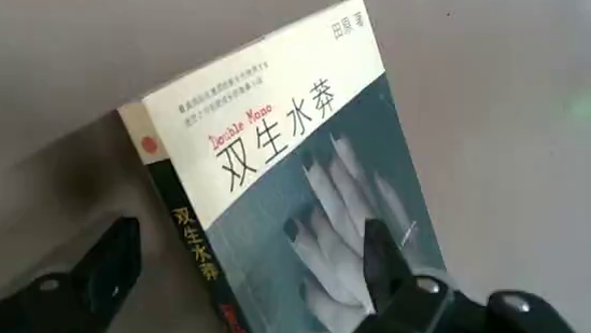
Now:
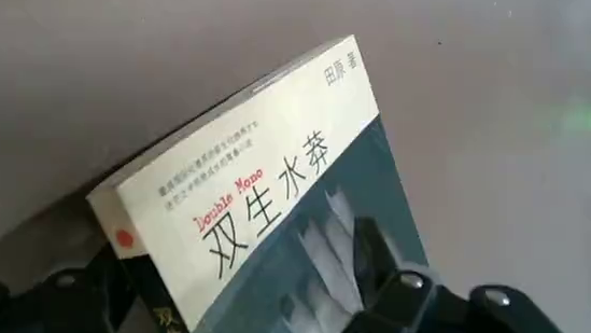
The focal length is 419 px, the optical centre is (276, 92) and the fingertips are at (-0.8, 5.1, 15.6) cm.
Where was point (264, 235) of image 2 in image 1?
[272, 163]
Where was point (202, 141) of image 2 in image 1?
[218, 73]
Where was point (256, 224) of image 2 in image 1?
[265, 152]
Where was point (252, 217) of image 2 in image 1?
[261, 145]
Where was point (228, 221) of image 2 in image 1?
[239, 145]
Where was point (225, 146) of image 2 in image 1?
[238, 79]
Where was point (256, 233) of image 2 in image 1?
[265, 160]
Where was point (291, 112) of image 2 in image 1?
[299, 59]
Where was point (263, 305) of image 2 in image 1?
[269, 223]
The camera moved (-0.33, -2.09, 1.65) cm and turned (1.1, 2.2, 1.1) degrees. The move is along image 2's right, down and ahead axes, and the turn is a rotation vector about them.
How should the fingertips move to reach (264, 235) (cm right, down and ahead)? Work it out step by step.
In image 1: (272, 163)
Lens distortion: small
Corrected for the turn = (272, 163) rotated by (-1.1, -2.2, -1.1) degrees = (257, 172)
Parallax in y = 172 - 235 = -63 px
Pixels from centre = 172 - 92 = 80 px
Depth = (focal length * move down - pixels from centre * move ahead) / parallax = (419 * (-2.09) - 80 * 1.65) / (-63) = (-875.71 - 132) / (-63) = -1007.71 / (-63) = 16.0 cm
Right of the camera = (x - centre x) * depth / focal length = (264 - 276) * 16.0 / 419 = -0.5 cm
Down from the camera = (y - centre y) * depth / focal length = (235 - 92) * 16.0 / 419 = 5.5 cm
Offset = (right, down, depth) - fingertips = (-0.5, 5.5, 16.0) - (-0.8, 5.1, 15.6) = (0.3, 0.4, 0.4) cm
Between the fingers? yes
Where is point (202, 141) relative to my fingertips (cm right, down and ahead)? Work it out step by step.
In image 1: (218, 73)
Lens distortion: small
Corrected for the turn = (218, 73) rotated by (-1.1, -2.2, -1.1) degrees = (201, 82)
Parallax in y = 82 - 141 = -59 px
Pixels from centre = 82 - 92 = -10 px
Depth = (focal length * move down - pixels from centre * move ahead) / parallax = (419 * (-2.09) - (-10) * 1.65) / (-59) = (-875.71 - (-16.5)) / (-59) = -859.21 / (-59) = 14.6 cm
Right of the camera = (x - centre x) * depth / focal length = (202 - 276) * 14.6 / 419 = -2.6 cm
Down from the camera = (y - centre y) * depth / focal length = (141 - 92) * 14.6 / 419 = 1.7 cm
Offset = (right, down, depth) - fingertips = (-2.6, 1.7, 14.6) - (-0.8, 5.1, 15.6) = (-1.8, -3.4, -1.0) cm
Between the fingers? no
